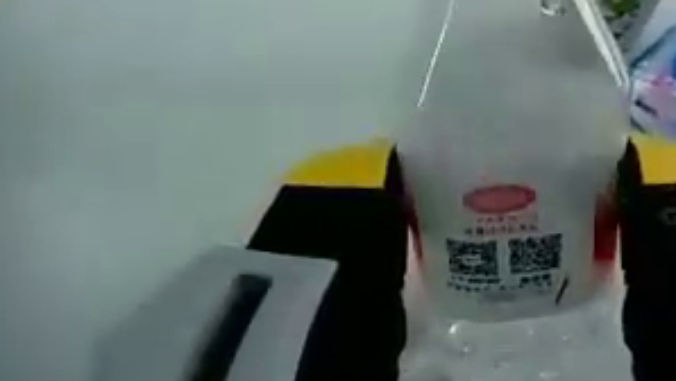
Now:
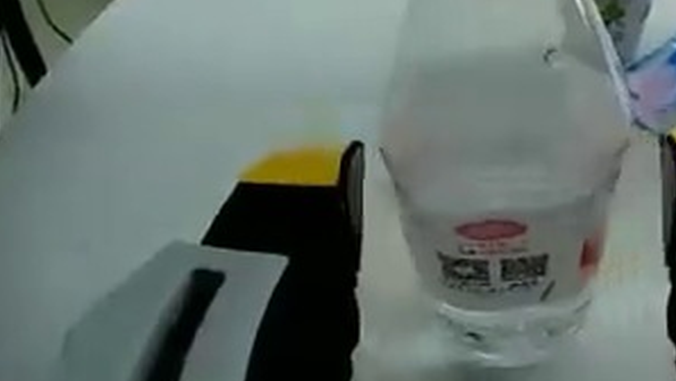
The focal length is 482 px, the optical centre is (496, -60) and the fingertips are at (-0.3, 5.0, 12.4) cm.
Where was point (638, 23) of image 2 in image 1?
[648, 13]
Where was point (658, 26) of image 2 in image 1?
[664, 11]
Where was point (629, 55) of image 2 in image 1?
[632, 44]
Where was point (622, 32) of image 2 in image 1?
[631, 22]
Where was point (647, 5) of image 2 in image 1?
out of view
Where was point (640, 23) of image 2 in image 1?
[650, 13]
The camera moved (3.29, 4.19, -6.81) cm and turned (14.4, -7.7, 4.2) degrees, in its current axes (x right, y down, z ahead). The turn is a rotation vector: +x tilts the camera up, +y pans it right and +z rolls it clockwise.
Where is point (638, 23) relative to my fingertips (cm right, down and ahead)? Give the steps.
Same point in image 1: (648, 13)
Lens distortion: small
Corrected for the turn = (648, 13) rotated by (-14.4, 7.7, -4.2) degrees = (748, 137)
Shift in y = 137 − 23 = 114 px
Pixels from centre = 137 − (-60) = 197 px
Depth = (focal length × move down − pixels from centre × move ahead) / shift = (482 × 4.19 − 197 × (-6.81)) / 114 = (2019.58 − (-1341.57)) / 114 = 3361.15 / 114 = 29.5 cm
Right of the camera ≈ 9.1 cm
Down from the camera ≈ 5.3 cm
From the fingertips = (right, down, depth) − fingertips = (9.1, 5.3, 29.5) − (-0.3, 5.0, 12.4) = (9.4, 0.3, 17.1) cm
Between the fingers? no
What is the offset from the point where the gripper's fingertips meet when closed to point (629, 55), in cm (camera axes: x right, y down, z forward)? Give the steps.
Same point in image 1: (632, 44)
Lens distortion: small
Corrected for the turn = (632, 44) rotated by (-14.4, 7.7, -4.2) degrees = (735, 176)
Shift in y = 176 − 55 = 121 px
Pixels from centre = 176 − (-60) = 236 px
Depth = (focal length × move down − pixels from centre × move ahead) / shift = (482 × 4.19 − 236 × (-6.81)) / 121 = (2019.58 − (-1607.16)) / 121 = 3626.74 / 121 = 30.0 cm
Right of the camera ≈ 8.7 cm
Down from the camera ≈ 7.5 cm
From the fingertips = (right, down, depth) − fingertips = (8.7, 7.5, 30.0) − (-0.3, 5.0, 12.4) = (9.0, 2.5, 17.6) cm
Between the fingers? no
